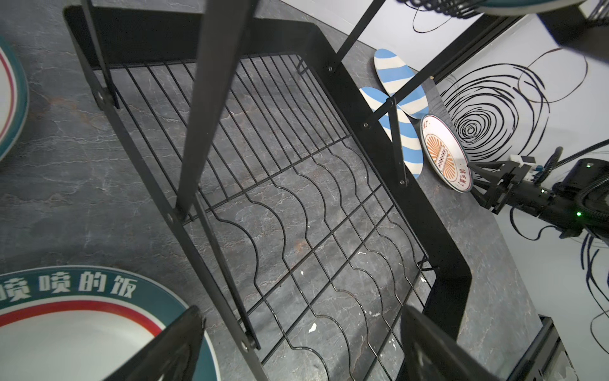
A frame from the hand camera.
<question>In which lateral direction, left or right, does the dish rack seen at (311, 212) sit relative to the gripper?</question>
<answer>I'm going with right.</answer>
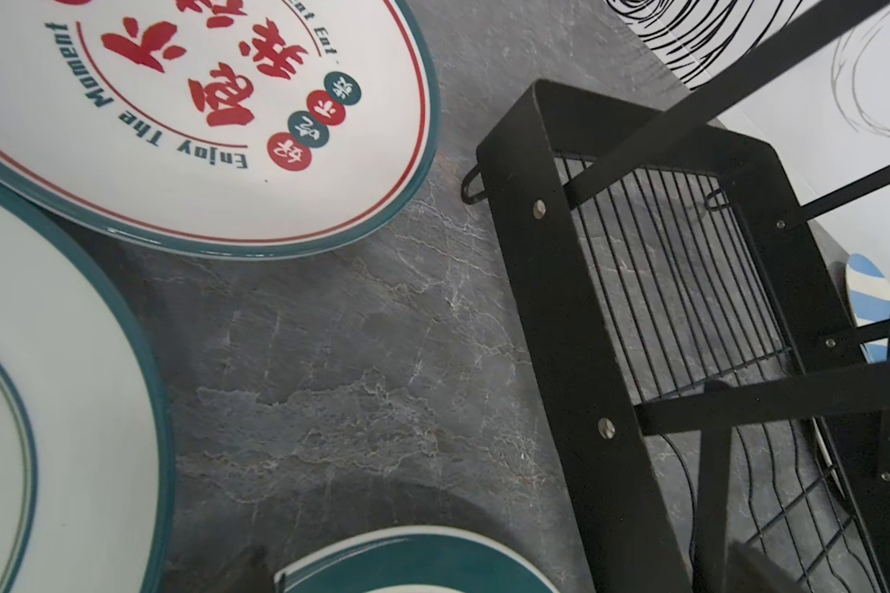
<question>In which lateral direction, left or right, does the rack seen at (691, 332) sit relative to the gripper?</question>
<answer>I'm going with right.</answer>
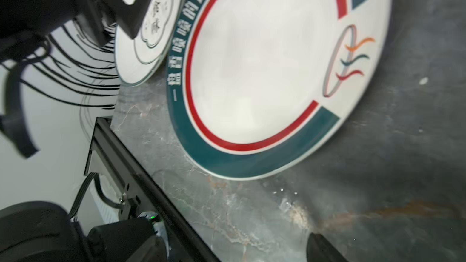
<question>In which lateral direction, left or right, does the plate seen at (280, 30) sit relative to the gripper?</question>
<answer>I'm going with right.</answer>
